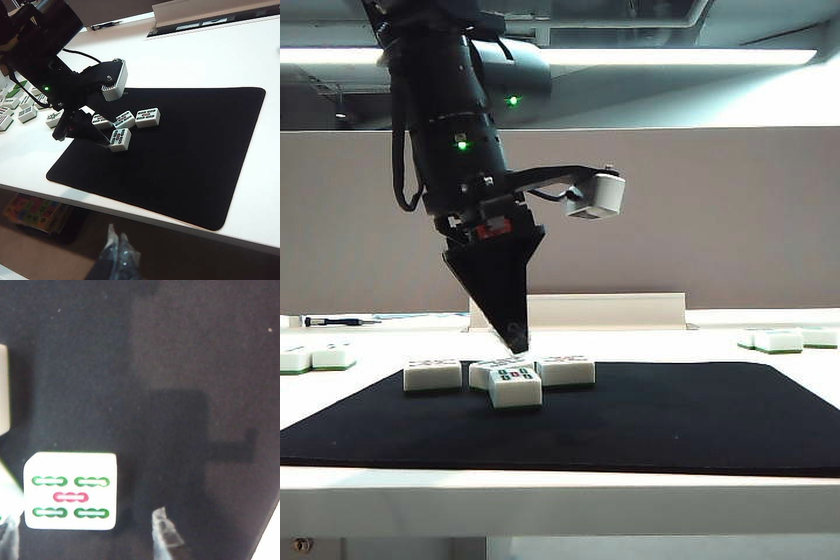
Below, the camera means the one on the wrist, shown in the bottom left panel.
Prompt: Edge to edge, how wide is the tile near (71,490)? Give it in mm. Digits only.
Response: 46

